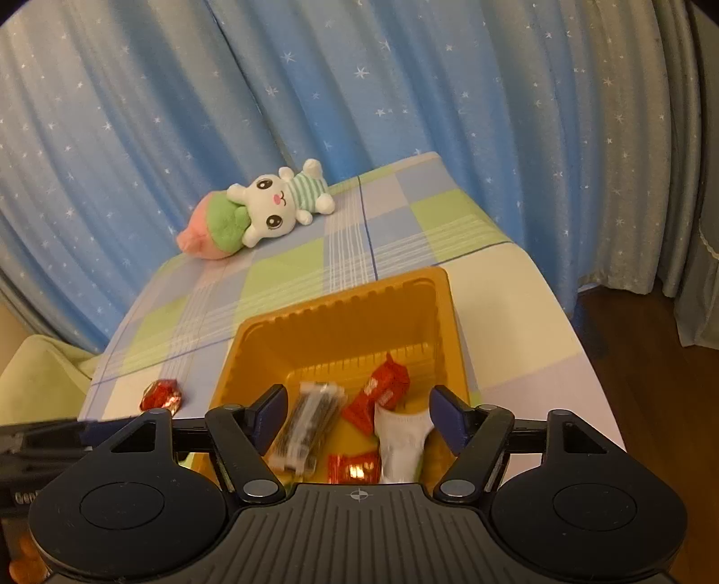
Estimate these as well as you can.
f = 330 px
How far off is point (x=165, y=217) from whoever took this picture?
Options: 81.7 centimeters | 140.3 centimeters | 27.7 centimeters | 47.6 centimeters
81.7 centimeters
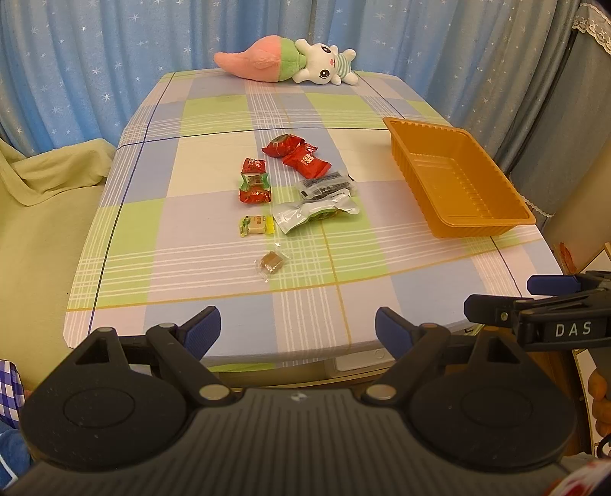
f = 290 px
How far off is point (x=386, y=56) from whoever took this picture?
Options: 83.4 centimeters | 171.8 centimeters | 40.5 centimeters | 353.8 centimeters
83.4 centimeters
